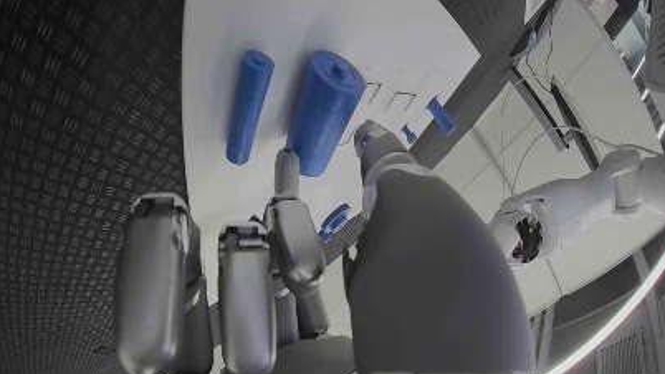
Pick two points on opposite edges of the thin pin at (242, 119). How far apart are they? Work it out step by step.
Actual size ≈ 5.0 cm
Endpoints: (232, 163), (260, 52)
Size in the image = √((260 - 232)² + (163 - 52)²) = 114 px
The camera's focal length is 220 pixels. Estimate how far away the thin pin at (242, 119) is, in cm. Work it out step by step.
Distance from the camera = focal length × actual size / size in the image = 220 × 5.0 / 114 = 9.6 cm
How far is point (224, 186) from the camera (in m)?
0.145
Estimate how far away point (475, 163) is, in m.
1.473
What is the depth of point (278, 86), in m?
0.116
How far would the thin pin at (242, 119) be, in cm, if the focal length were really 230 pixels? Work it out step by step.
Distance from the camera = focal length × actual size / size in the image = 230 × 5.0 / 114 = 10.1 cm
